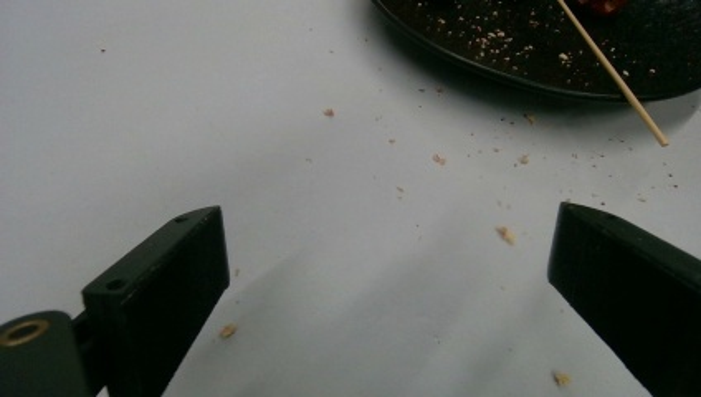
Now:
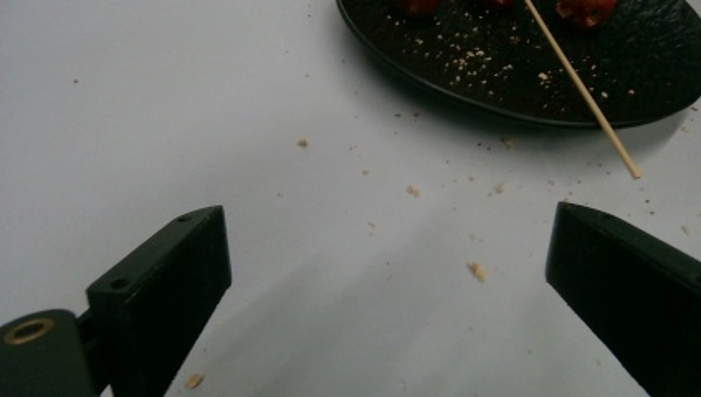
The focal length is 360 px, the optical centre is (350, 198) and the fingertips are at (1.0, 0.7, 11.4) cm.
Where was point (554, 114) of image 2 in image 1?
[579, 87]
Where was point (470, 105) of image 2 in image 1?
[496, 75]
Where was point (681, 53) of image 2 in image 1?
[699, 37]
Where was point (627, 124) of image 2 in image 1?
[652, 98]
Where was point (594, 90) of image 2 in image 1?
[616, 69]
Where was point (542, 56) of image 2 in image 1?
[562, 39]
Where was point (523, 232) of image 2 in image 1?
[549, 200]
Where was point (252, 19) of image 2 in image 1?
out of view
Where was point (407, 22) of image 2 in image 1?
[429, 4]
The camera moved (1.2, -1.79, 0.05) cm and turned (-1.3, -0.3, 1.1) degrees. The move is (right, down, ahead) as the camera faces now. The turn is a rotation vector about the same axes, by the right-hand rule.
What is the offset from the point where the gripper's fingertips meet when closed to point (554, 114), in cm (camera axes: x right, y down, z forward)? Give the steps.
In image 1: (579, 87)
Lens distortion: small
With the camera's turn undone = (579, 87) rotated by (1.3, 0.3, -1.1) degrees = (581, 73)
Disparity in y = 73 - 114 = -41 px
Pixels from centre = 73 - 198 = -125 px
Depth = (focal length * move down - pixels from centre * move ahead) / disparity = (360 * (-1.79) - (-125) * 0.05) / (-41) = (-644.4 - (-6.25)) / (-41) = -638.15 / (-41) = 15.6 cm
Right of the camera = (x - centre x) * depth / focal length = (554 - 350) * 15.6 / 360 = 8.8 cm
Down from the camera = (y - centre y) * depth / focal length = (114 - 198) * 15.6 / 360 = -3.6 cm
Offset = (right, down, depth) - fingertips = (8.8, -3.6, 15.6) - (1.0, 0.7, 11.4) = (7.8, -4.3, 4.2) cm
Between the fingers? no
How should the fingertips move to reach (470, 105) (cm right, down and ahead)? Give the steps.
In image 1: (496, 75)
Lens distortion: small
With the camera's turn undone = (496, 75) rotated by (1.3, 0.3, -1.1) degrees = (497, 63)
Disparity in y = 63 - 105 = -42 px
Pixels from centre = 63 - 198 = -135 px
Depth = (focal length * move down - pixels from centre * move ahead) / disparity = (360 * (-1.79) - (-135) * 0.05) / (-42) = (-644.4 - (-6.75)) / (-42) = -637.65 / (-42) = 15.2 cm
Right of the camera = (x - centre x) * depth / focal length = (470 - 350) * 15.2 / 360 = 5.1 cm
Down from the camera = (y - centre y) * depth / focal length = (105 - 198) * 15.2 / 360 = -3.9 cm
Offset = (right, down, depth) - fingertips = (5.1, -3.9, 15.2) - (1.0, 0.7, 11.4) = (4.1, -4.6, 3.8) cm
Between the fingers? no
